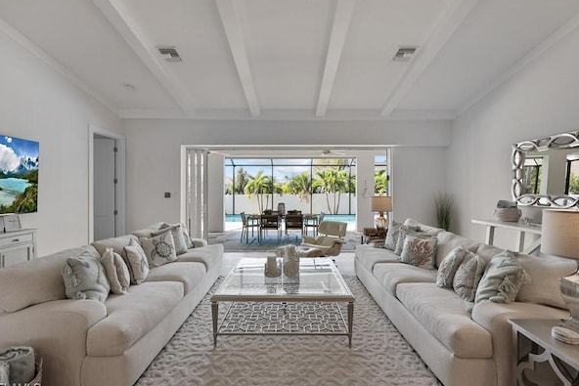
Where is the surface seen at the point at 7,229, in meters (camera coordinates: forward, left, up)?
(3.80, 3.15, -0.40)

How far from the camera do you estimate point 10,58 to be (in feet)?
12.7

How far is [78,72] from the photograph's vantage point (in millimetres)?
5045

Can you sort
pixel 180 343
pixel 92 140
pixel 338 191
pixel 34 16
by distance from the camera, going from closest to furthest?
1. pixel 180 343
2. pixel 34 16
3. pixel 92 140
4. pixel 338 191

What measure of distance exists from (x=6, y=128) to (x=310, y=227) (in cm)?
748

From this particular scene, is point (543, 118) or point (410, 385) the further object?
point (543, 118)

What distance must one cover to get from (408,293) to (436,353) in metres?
0.69

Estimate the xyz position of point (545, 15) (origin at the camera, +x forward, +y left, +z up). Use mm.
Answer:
(3564, -2711, 1887)

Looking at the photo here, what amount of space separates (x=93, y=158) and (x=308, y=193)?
8.09m

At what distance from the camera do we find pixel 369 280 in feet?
13.8

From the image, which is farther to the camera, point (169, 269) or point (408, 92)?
point (408, 92)

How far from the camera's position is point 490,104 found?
17.9 feet

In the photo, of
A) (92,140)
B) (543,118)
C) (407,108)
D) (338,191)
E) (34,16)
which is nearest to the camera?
(34,16)

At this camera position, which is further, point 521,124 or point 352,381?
point 521,124

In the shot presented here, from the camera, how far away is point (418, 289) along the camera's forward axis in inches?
118

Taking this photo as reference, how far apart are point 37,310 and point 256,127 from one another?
17.2 ft

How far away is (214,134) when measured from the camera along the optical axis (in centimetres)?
690

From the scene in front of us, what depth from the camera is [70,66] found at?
15.9 feet

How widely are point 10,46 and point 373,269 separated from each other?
495 cm

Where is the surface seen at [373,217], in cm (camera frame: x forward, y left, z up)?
(1046, -258, -75)

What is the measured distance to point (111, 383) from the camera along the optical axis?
83.9 inches

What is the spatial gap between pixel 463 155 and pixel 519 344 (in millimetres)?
5080

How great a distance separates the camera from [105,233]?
22.2 ft
